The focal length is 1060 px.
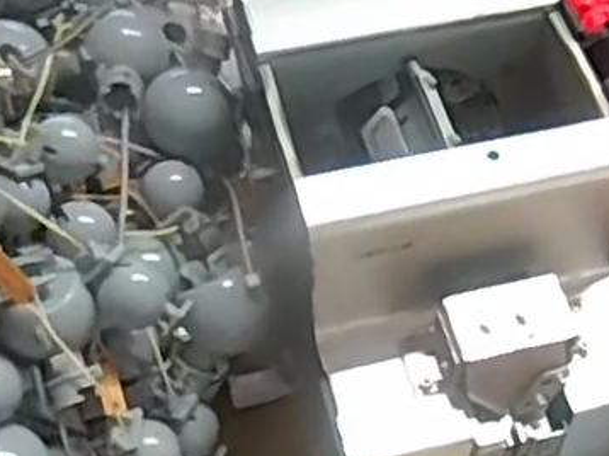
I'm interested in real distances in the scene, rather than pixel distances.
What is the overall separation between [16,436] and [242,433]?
0.12 meters

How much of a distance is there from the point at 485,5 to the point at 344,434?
17.7cm

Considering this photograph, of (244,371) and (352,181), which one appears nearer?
(352,181)

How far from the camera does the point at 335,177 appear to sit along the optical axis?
35.8cm

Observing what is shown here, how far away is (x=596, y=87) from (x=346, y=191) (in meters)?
0.11

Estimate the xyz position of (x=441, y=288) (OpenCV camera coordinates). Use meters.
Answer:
(0.053, 0.023, 0.409)

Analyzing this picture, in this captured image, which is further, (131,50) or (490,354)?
(131,50)

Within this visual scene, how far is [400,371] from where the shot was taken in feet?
1.27

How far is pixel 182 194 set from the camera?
42.2 centimetres

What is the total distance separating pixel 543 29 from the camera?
1.357ft

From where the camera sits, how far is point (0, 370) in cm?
36.4

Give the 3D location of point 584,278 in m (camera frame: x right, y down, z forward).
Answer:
(0.109, 0.020, 0.407)

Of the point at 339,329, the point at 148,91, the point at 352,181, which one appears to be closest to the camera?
the point at 352,181

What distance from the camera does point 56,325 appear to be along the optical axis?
1.198 feet

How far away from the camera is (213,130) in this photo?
0.43 metres

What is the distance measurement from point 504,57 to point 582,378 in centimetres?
13.3

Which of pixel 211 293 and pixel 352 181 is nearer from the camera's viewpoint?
pixel 352 181

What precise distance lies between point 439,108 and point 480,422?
0.12 metres

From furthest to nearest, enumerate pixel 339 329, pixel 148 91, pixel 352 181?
pixel 148 91 > pixel 339 329 > pixel 352 181

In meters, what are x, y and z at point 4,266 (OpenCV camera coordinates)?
(-0.096, 0.012, 0.347)

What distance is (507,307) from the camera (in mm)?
375

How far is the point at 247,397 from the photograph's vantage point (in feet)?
1.49

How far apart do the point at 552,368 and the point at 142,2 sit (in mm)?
273
